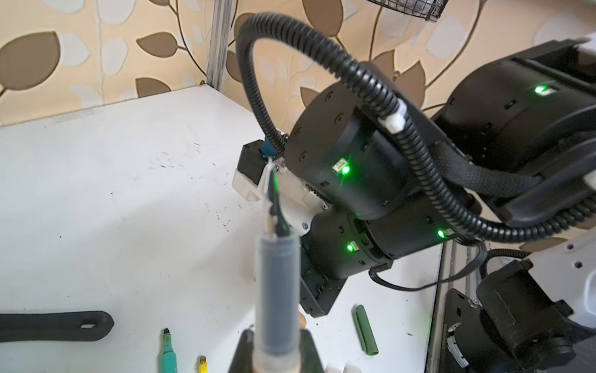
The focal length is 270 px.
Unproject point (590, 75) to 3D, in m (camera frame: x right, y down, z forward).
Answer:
(0.153, -0.054, 0.156)

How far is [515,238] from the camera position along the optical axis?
144mm

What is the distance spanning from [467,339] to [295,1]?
2.218 feet

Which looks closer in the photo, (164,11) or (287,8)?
(164,11)

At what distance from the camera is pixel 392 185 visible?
0.485 feet

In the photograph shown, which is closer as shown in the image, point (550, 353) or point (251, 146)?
point (251, 146)

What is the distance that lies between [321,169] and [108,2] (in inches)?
23.25

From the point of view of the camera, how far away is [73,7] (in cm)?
43.9

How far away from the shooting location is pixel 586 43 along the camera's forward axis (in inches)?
6.65

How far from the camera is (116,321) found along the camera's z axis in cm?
26.6

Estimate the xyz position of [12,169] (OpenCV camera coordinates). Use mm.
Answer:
(-410, -23, 354)

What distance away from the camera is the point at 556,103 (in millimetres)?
139

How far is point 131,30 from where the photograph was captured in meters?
0.540

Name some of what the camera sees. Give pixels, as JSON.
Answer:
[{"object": "tan-barrelled pen", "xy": [277, 285]}]

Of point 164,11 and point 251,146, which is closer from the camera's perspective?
point 251,146

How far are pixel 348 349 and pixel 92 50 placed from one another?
649 mm

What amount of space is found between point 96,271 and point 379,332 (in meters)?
0.362

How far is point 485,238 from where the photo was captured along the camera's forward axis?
0.146 metres
